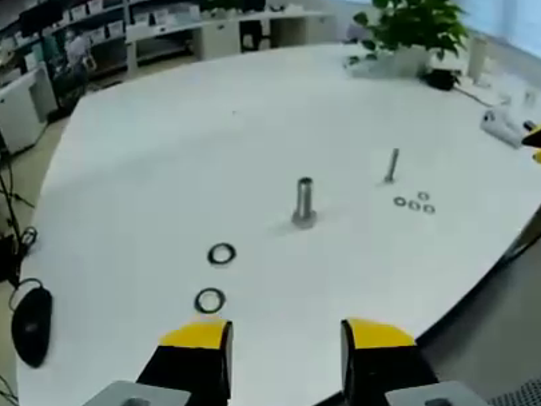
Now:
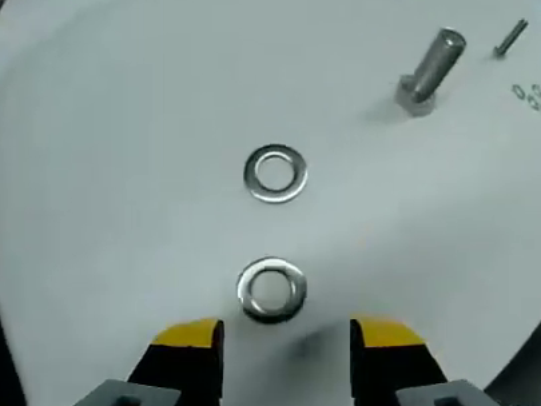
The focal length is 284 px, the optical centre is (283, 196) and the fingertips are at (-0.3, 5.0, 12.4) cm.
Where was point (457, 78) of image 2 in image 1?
[342, 204]
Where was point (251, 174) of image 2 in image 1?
[210, 256]
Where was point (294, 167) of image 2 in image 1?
[231, 253]
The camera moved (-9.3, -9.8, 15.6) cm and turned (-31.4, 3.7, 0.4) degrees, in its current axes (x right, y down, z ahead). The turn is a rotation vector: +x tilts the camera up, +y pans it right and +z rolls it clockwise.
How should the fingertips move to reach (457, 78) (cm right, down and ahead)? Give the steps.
Same point in image 1: (342, 204)
Lens distortion: too large to triangulate
Depth ≈ 20.0 cm
Right of the camera ≈ 15.4 cm
Down from the camera ≈ -10.5 cm
Offset = (right, down, depth) − fingertips = (15.4, -10.5, 20.0) − (-0.3, 5.0, 12.4) = (15.7, -15.5, 7.6) cm
Is that point where the fingertips would close? no
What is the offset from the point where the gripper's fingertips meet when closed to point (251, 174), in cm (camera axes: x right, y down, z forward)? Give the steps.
Same point in image 1: (210, 256)
Lens distortion: too large to triangulate
Depth ≈ 16.6 cm
Right of the camera = (x − centre x) × depth / focal length = (251 − 283) × 16.6 / 284 = -1.9 cm
Down from the camera = (y − centre y) × depth / focal length = (174 − 196) × 16.6 / 284 = -1.3 cm
Offset = (right, down, depth) − fingertips = (-1.9, -1.3, 16.6) − (-0.3, 5.0, 12.4) = (-1.6, -6.3, 4.2) cm
Is that point where the fingertips would close? no
